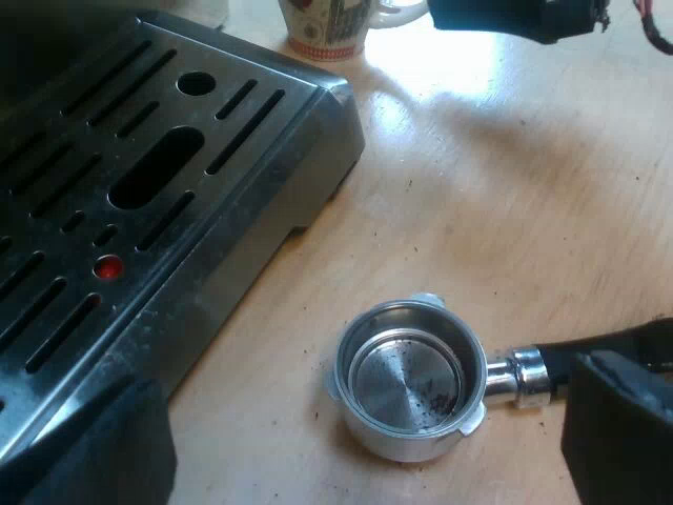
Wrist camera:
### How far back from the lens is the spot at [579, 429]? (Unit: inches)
4.3 inches.

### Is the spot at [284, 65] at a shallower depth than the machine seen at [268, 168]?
Nope.

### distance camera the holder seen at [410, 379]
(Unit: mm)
264 millimetres.

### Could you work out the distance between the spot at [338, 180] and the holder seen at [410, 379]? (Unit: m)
0.122 metres.

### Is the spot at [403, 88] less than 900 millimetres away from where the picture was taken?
Yep.

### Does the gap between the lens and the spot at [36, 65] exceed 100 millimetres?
Yep.

